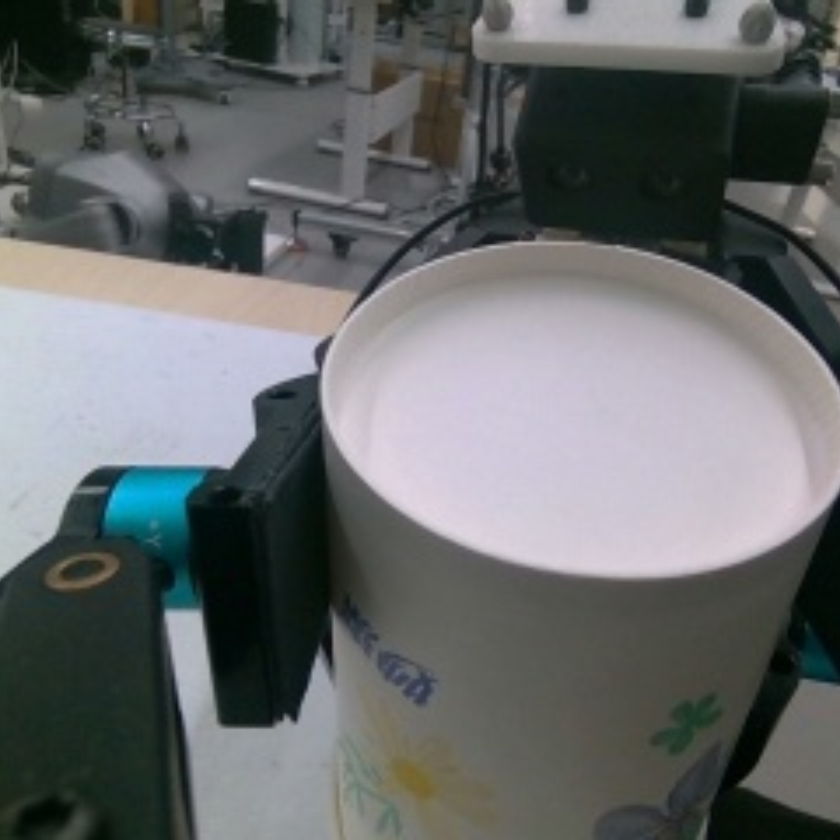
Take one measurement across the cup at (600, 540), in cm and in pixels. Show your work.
Real size ≈ 5.0 cm
Edge pixels: (330, 540), (817, 540)
Apparent size = 817 - 330 = 487 px
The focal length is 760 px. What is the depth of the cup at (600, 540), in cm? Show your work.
Depth = focal length × real size / apparent size = 760 × 5.0 / 487 = 7.8 cm
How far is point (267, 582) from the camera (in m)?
0.074
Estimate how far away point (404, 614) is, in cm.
7.7
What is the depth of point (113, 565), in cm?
6.6
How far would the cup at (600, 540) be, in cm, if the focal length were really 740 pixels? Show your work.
Depth = focal length × real size / apparent size = 740 × 5.0 / 487 = 7.6 cm
